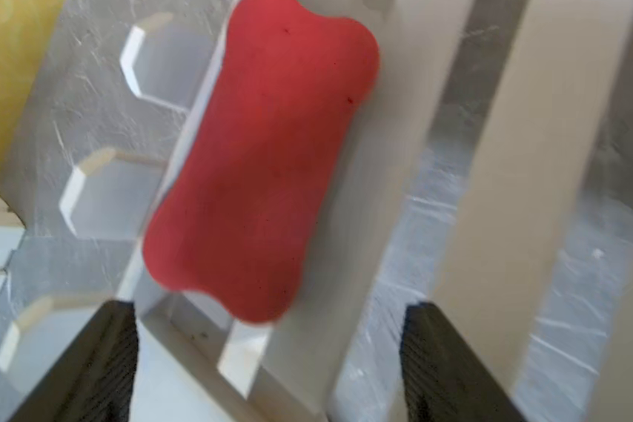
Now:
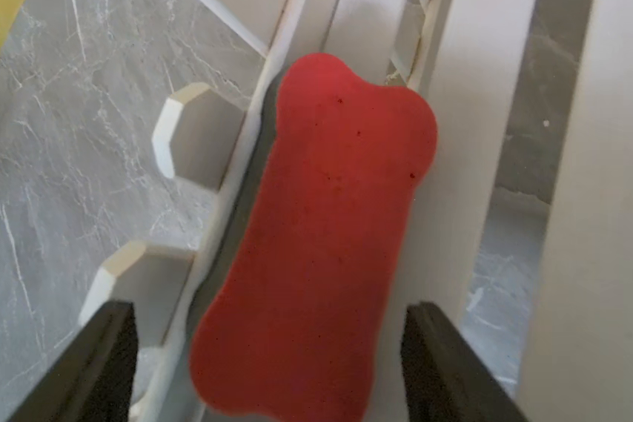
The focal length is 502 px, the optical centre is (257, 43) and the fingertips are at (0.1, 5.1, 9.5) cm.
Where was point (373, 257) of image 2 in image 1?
[308, 171]
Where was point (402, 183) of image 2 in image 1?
[340, 107]
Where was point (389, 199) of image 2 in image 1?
[326, 120]
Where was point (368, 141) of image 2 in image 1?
[309, 67]
